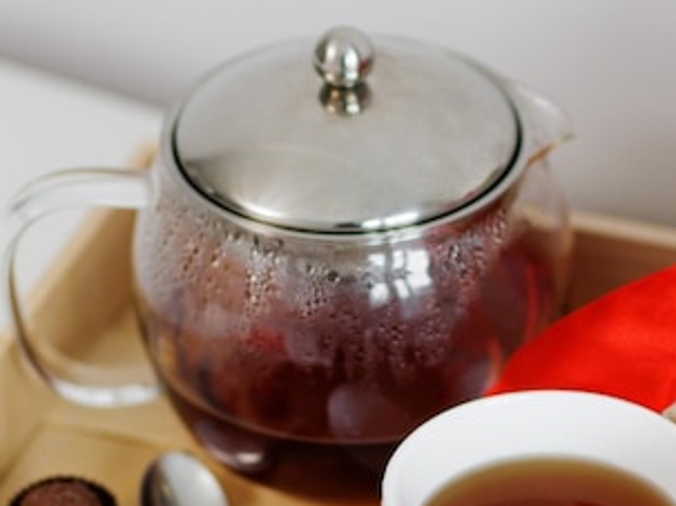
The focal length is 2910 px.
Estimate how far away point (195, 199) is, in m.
0.93
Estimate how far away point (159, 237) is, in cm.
96.0
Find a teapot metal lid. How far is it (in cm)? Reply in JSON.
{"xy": [349, 134], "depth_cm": 92.6}
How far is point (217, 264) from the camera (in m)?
0.94
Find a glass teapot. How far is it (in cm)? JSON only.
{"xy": [326, 246], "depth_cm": 92.3}
